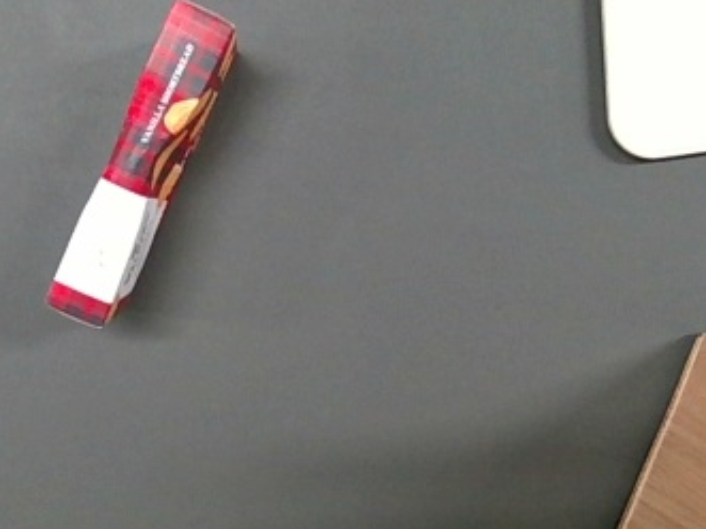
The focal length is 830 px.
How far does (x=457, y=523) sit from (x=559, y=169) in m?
0.287

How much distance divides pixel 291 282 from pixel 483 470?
21.6cm

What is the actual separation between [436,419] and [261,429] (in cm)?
13.8

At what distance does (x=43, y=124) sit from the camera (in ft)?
1.971

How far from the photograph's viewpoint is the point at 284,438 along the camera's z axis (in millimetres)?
645

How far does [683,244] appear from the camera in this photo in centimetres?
68.0

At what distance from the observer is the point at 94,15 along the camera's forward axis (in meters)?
0.601

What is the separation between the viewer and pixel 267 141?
627 millimetres

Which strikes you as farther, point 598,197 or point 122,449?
point 598,197

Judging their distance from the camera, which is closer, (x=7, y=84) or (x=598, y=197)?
(x=7, y=84)

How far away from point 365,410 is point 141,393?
0.176 meters

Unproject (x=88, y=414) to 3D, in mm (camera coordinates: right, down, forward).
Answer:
(-207, 117, 620)

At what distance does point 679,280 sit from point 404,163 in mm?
233

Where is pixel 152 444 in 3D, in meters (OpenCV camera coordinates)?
(-0.158, 0.142, 0.629)

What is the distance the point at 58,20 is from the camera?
59.7 cm

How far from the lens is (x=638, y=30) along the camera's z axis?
2.162 feet

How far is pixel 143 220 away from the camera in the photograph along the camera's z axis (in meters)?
0.533

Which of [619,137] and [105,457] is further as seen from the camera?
[619,137]

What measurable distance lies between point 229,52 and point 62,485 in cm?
35.3

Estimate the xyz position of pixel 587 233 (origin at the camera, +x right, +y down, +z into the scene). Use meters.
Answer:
(0.175, -0.021, 0.668)

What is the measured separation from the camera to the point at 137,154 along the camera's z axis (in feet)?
1.688
